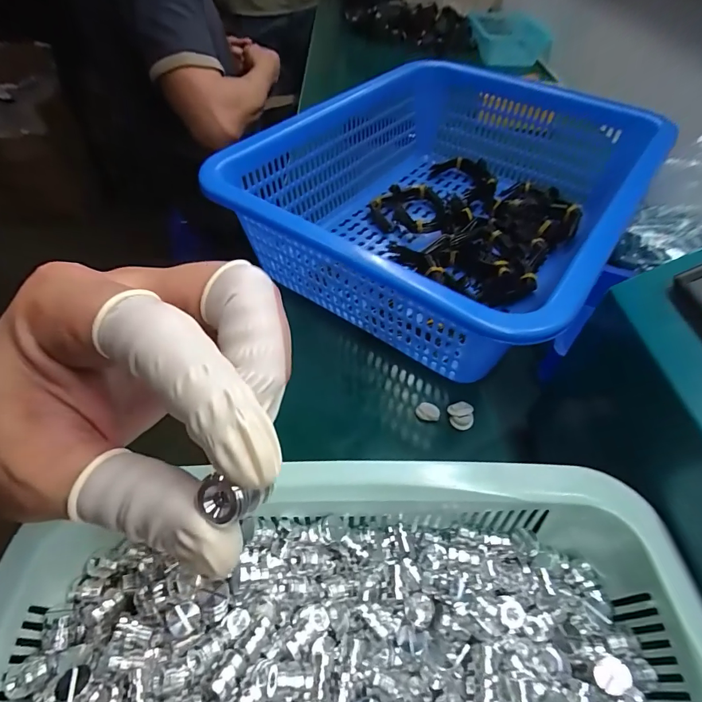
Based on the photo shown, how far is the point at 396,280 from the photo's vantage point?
0.299m

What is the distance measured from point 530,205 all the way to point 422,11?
84.9cm

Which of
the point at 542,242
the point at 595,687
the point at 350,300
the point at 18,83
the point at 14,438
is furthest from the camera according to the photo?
the point at 18,83

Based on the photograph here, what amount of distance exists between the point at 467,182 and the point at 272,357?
60.8 centimetres

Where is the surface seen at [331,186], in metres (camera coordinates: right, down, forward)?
(-0.026, -0.217, 0.544)

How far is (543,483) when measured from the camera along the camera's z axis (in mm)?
220

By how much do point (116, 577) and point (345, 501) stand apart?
127 mm

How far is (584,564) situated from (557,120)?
55.3cm

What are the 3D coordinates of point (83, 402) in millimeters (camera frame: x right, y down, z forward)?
(-75, 14, 116)

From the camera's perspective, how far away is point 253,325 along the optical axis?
11.2 cm

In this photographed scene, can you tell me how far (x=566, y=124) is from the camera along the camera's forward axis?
54.7cm

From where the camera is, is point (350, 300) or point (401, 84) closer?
point (350, 300)

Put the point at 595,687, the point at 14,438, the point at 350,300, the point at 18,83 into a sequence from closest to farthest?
the point at 14,438 < the point at 595,687 < the point at 350,300 < the point at 18,83

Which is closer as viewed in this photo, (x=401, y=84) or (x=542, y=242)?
(x=542, y=242)

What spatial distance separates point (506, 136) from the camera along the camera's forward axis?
1.958 ft

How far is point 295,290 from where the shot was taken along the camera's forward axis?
458 millimetres

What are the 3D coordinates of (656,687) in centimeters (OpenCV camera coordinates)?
(13.9, 15.4, 18.8)

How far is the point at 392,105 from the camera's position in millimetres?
580

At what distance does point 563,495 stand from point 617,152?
50.6 cm

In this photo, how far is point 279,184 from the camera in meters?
0.473

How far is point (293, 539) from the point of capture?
0.214 m

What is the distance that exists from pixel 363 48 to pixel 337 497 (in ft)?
4.118

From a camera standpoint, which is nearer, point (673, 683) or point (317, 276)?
point (673, 683)
